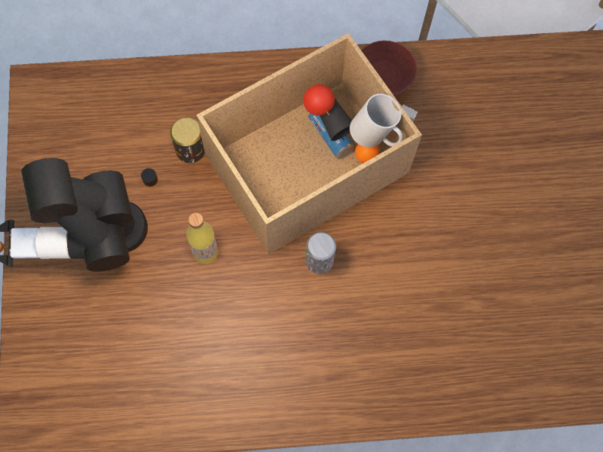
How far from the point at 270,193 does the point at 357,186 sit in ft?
0.771

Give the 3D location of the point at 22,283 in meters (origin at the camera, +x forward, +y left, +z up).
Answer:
(2.047, 0.647, -0.134)

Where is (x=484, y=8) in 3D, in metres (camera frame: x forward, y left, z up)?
(2.833, -0.587, 0.699)

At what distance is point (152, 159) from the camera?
2.153 meters

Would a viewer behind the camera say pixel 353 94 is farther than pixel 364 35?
No

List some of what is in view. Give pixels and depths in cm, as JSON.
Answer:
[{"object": "cup", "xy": [336, 122], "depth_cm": 205.7}, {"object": "bottle", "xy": [201, 239], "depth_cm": 192.1}]

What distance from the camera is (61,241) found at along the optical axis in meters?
1.899

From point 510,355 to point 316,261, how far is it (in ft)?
1.624

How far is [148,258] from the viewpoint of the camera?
81.53 inches

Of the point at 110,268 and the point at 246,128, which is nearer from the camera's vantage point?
the point at 110,268

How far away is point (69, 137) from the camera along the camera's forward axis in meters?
2.169

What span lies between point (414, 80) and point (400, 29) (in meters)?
1.165

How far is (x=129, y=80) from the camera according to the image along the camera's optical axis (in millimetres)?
2221

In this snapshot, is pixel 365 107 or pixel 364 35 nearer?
pixel 365 107

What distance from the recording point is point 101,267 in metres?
1.928

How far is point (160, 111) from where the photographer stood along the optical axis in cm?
219.5

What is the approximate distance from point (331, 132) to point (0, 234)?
4.926ft

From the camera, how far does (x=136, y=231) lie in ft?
6.743
